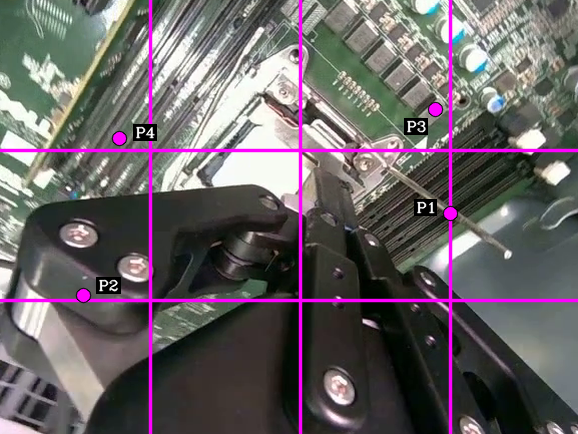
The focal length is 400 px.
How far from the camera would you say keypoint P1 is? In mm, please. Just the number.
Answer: 189
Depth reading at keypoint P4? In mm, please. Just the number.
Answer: 175
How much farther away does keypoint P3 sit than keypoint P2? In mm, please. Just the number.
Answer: 91
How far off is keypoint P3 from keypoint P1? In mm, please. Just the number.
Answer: 57
